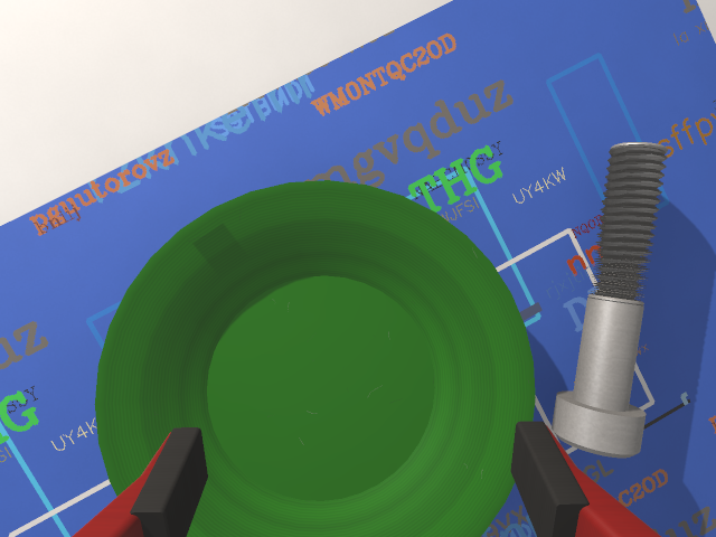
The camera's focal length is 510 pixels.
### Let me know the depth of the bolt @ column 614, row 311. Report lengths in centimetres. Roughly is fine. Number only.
18

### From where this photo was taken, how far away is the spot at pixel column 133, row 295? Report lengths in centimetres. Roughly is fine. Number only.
17

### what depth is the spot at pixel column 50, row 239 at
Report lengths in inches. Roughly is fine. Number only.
7

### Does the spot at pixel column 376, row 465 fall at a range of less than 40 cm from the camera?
yep

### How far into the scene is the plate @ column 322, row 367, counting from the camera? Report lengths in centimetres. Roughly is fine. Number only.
19

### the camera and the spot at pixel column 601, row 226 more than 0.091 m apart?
yep

